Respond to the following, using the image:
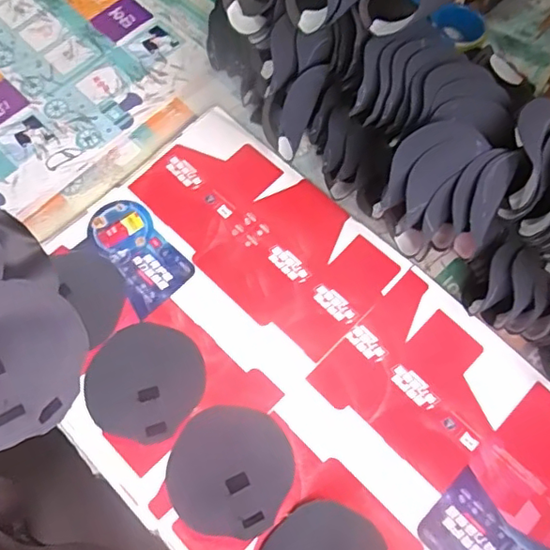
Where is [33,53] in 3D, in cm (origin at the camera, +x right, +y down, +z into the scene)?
(-41.5, -37.9, 95.5)

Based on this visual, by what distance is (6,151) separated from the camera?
34.08 inches

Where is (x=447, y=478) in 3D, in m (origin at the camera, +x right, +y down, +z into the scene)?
(0.210, 0.247, 0.678)

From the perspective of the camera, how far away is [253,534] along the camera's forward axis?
64.2 centimetres

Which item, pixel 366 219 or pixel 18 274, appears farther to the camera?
pixel 366 219

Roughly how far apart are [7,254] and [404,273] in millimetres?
496

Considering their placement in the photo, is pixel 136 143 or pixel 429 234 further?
pixel 136 143

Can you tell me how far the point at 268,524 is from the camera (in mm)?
646

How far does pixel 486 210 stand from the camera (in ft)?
2.15

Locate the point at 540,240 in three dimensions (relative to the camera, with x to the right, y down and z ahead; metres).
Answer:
(0.309, -0.040, 0.648)

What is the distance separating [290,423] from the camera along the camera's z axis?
0.70 metres

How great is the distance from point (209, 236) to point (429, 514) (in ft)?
1.51

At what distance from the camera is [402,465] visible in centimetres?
68.1

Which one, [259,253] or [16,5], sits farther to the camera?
[16,5]

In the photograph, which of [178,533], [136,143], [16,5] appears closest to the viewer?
[178,533]

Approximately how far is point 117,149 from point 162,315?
0.30 m

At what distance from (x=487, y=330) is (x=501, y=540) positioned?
251 millimetres

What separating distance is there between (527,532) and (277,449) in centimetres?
30.7

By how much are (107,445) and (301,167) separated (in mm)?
484

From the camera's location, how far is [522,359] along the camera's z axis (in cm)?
73.0

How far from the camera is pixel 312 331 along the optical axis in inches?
29.41

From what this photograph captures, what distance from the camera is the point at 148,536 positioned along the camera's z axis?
1.35 meters

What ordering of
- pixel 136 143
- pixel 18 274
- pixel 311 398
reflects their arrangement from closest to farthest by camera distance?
pixel 18 274, pixel 311 398, pixel 136 143
